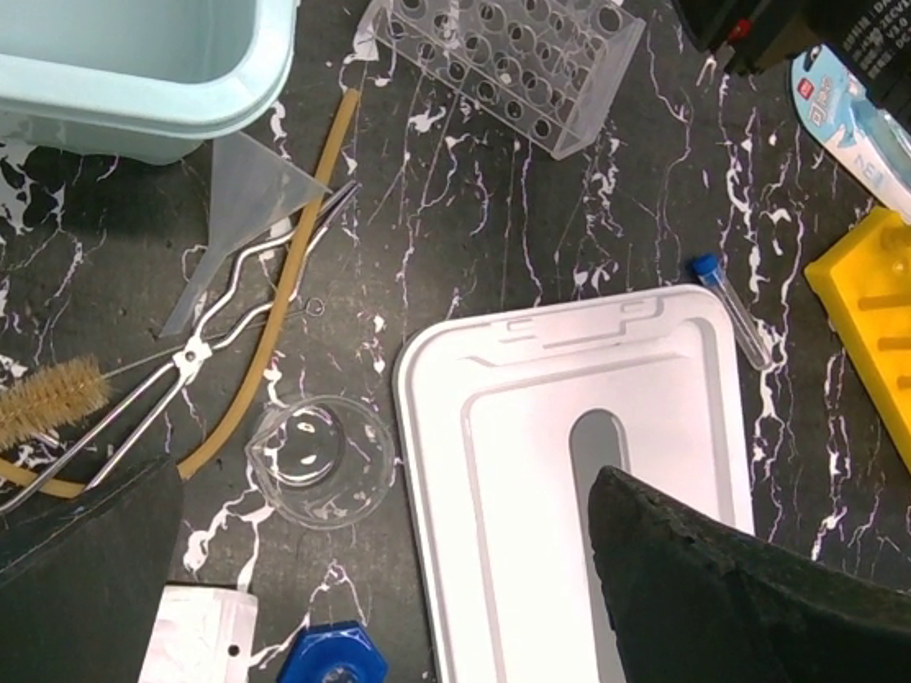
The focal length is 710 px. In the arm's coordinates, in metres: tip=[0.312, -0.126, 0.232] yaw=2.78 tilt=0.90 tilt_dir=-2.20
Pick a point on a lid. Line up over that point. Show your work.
Lid: at (544, 393)
Where the gripper would land: (247, 420)
Offset right in the image ≈ 0.159 m
Offset up in the image ≈ 0.013 m
Image right, in the arm's axes = (cos(yaw), sin(yaw)) = (cos(2.78), sin(2.78)) = (-0.935, 0.354)
Image up, in the arm's axes = (-sin(yaw), cos(yaw)) = (-0.354, -0.935)
Move = offset right × image right + offset up × image up = 0.159 × (-0.935, 0.354) + 0.013 × (-0.354, -0.935) = (-0.153, 0.044) m
New position = tip + move = (0.312, -0.126) + (-0.153, 0.044) = (0.159, -0.082) m
Length of the move = √((-0.153)² + 0.044²) = 0.159 m
Lined up to begin with (within 0.02 m)? 0.159 ≥ 0.02, so no
